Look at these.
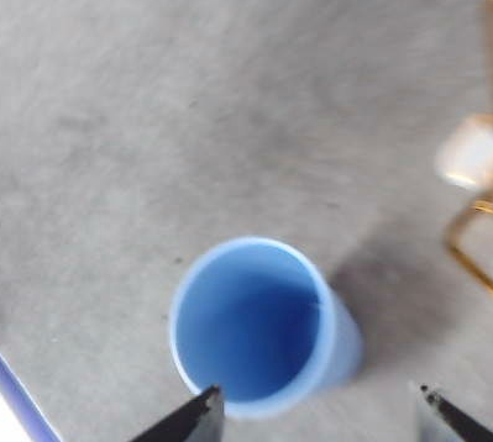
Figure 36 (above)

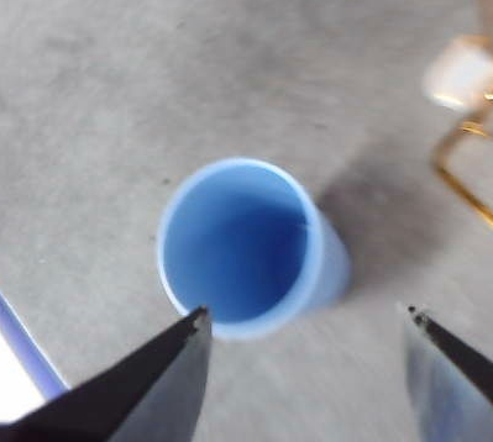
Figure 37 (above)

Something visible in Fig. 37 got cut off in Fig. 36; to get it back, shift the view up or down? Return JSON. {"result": "down"}
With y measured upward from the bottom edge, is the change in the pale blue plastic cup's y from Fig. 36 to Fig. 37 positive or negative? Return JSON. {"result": "positive"}
